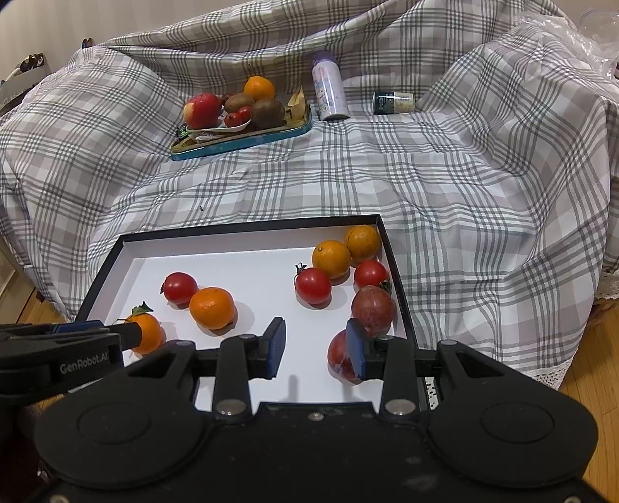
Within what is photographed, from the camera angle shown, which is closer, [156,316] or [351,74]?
[156,316]

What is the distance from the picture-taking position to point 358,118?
55.9cm

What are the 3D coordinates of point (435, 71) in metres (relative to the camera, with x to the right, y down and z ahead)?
(0.260, -0.407, 0.503)

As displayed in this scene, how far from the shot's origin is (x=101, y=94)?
437mm

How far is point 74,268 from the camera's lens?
39.0 cm

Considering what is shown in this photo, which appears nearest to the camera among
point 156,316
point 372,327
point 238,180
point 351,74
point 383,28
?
point 372,327

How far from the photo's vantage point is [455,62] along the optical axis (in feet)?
1.483

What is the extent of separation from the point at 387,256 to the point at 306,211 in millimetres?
128

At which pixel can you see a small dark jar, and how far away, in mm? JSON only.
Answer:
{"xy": [392, 103], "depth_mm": 566}

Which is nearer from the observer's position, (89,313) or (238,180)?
(89,313)

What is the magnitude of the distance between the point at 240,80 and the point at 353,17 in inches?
12.36

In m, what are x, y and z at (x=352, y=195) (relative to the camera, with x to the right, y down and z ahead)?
(0.045, -0.079, 0.371)

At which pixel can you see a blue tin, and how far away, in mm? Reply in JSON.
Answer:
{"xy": [239, 135], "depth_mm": 505}

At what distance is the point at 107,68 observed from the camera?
46.5cm

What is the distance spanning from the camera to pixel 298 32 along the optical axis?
1.727 feet

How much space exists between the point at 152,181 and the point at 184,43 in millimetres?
389

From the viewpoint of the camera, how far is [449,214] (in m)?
0.328

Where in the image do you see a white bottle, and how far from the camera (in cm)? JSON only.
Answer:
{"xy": [328, 87], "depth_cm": 54.6}

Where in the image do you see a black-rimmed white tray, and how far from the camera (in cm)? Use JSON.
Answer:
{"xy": [127, 255], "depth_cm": 32.4}

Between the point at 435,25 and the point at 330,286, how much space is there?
578 millimetres

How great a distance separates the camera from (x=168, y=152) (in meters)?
0.556

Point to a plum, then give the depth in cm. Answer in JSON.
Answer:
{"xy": [338, 354], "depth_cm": 20.3}
